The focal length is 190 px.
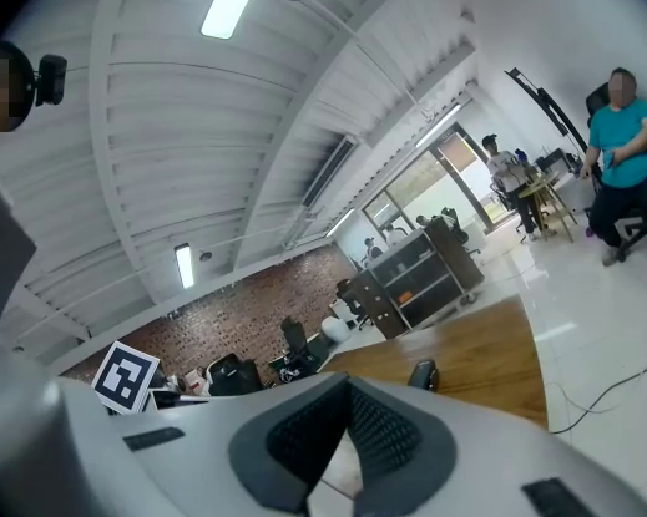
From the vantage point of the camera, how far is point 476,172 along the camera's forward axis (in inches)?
115.22

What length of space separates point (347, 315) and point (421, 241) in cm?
290.9

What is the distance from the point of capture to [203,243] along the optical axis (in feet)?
8.503

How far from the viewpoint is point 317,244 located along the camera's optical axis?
481.7cm

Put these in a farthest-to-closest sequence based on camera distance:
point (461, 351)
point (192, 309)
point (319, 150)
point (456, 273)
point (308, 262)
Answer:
point (308, 262), point (192, 309), point (319, 150), point (456, 273), point (461, 351)

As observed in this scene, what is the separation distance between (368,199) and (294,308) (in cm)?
307.1

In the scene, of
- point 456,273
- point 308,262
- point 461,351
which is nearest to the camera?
point 461,351

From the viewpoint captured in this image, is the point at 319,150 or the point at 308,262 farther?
the point at 308,262

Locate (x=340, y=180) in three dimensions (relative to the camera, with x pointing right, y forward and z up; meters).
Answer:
(0.253, 2.830, 1.222)

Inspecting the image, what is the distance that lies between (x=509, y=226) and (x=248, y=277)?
5081 millimetres

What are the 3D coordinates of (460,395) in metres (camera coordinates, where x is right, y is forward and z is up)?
(0.248, 0.237, -0.249)

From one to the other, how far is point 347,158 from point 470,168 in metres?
2.722

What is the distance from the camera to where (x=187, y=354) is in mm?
2437

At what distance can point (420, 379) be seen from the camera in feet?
0.980

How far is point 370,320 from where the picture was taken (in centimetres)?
361.3

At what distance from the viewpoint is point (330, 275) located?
4.859m

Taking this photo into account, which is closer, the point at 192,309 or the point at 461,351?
the point at 461,351

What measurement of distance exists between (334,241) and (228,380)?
172.36 inches

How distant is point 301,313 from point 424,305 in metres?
2.723

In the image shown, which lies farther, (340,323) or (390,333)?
(340,323)

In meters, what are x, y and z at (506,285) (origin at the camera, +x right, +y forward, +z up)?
(1.765, 1.319, -0.225)

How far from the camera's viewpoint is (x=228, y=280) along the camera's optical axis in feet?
11.270

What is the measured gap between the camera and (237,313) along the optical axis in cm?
322.5
